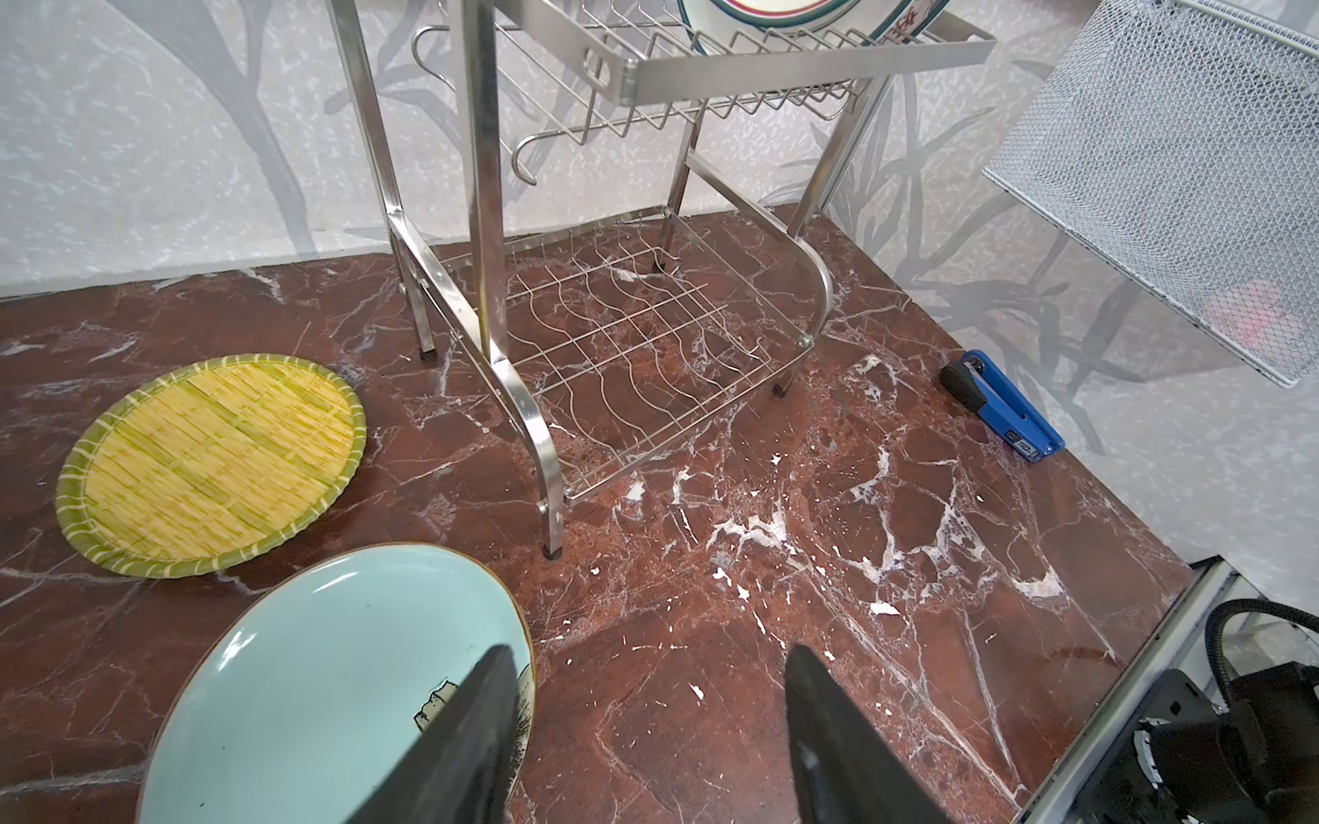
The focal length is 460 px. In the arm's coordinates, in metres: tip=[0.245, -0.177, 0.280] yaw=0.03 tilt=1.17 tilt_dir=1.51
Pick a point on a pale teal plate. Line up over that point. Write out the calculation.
Pale teal plate: at (323, 682)
Going straight down, the gripper lands at: (560, 778)
Offset right in the picture: about -0.155 m
Offset up in the picture: about 0.046 m
Picture right, in the arm's axes = (cos(yaw), sin(yaw)) = (cos(0.03), sin(0.03)) = (1.000, 0.030)
Picture up, in the arm's axes = (-sin(yaw), cos(yaw)) = (-0.030, 1.000)
Move = offset right * picture right + offset up * picture up = -0.155 * (1.000, 0.030) + 0.046 * (-0.030, 1.000) = (-0.156, 0.041) m
Target = tip + move = (0.245, -0.177) + (-0.156, 0.041) = (0.089, -0.136) m
Distance to move = sqrt((-0.156)^2 + 0.041^2) = 0.161 m
Lined up to begin with (within 0.02 m)? 0.161 >= 0.02, so no
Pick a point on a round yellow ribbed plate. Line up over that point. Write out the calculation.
Round yellow ribbed plate: at (222, 456)
Going straight down, the gripper lands at: (560, 778)
Offset right in the picture: about -0.282 m
Offset up in the picture: about 0.187 m
Picture right, in the arm's axes = (cos(yaw), sin(yaw)) = (cos(0.03), sin(0.03)) = (1.000, 0.030)
Picture up, in the arm's axes = (-sin(yaw), cos(yaw)) = (-0.030, 1.000)
Move = offset right * picture right + offset up * picture up = -0.282 * (1.000, 0.030) + 0.187 * (-0.030, 1.000) = (-0.288, 0.179) m
Target = tip + move = (0.245, -0.177) + (-0.288, 0.179) = (-0.043, 0.002) m
Distance to move = sqrt((-0.288)^2 + 0.179^2) = 0.339 m
Lined up to begin with (within 0.02 m)? 0.339 >= 0.02, so no
